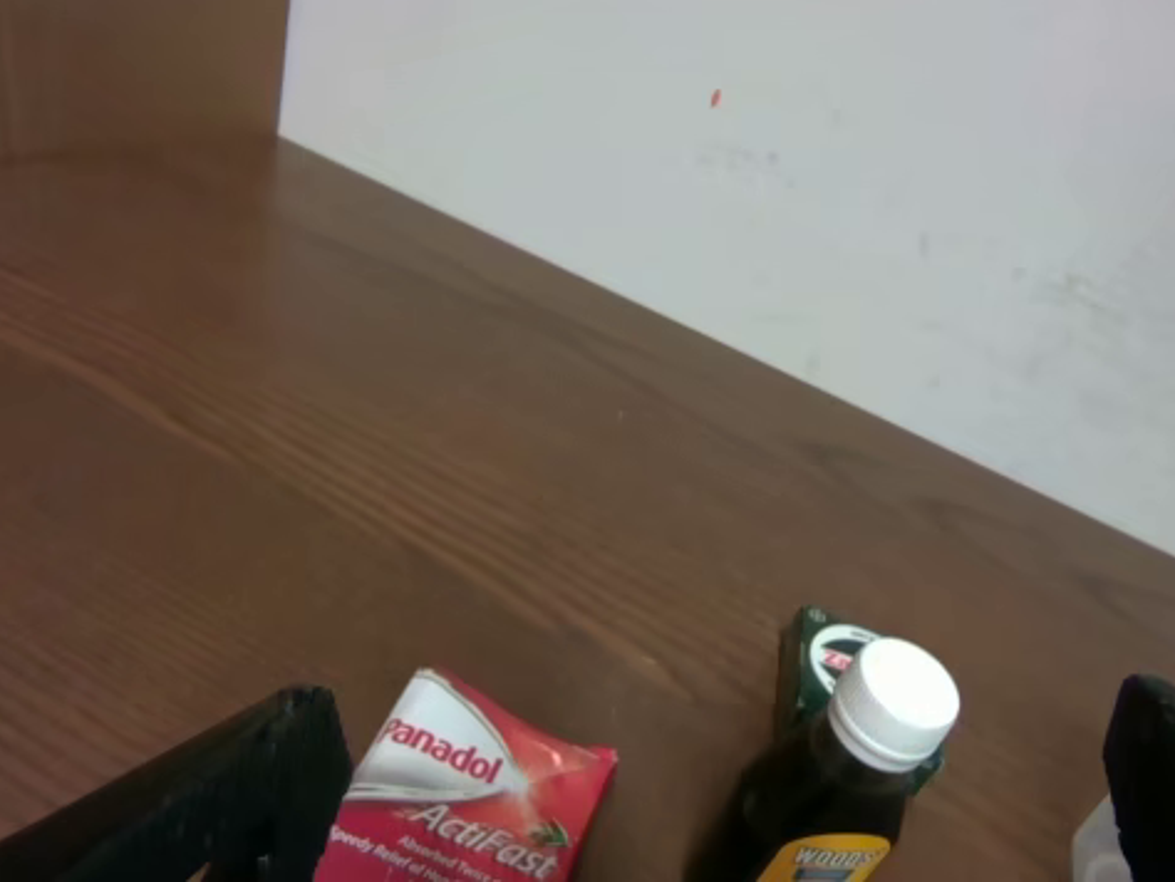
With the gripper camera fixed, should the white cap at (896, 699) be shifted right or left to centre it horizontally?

left

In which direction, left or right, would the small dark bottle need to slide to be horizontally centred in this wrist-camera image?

left

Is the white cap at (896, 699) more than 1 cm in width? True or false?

true

